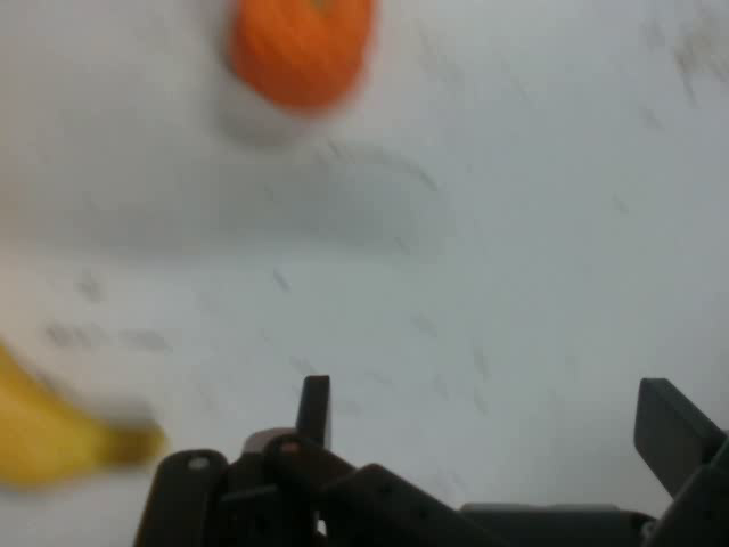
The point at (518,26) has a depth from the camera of 31 cm.
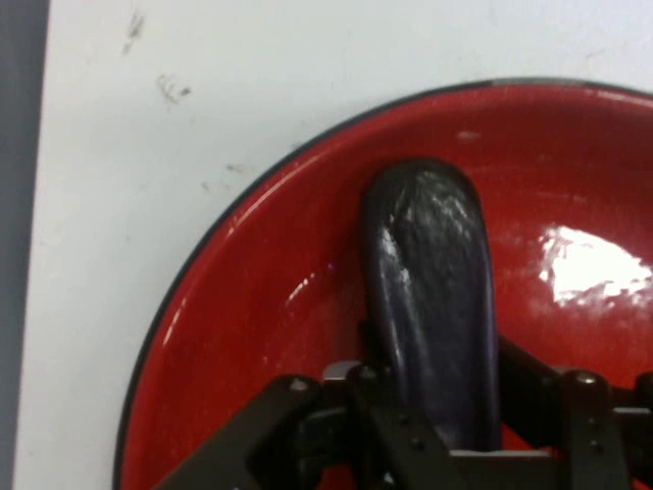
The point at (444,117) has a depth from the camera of 20 cm.
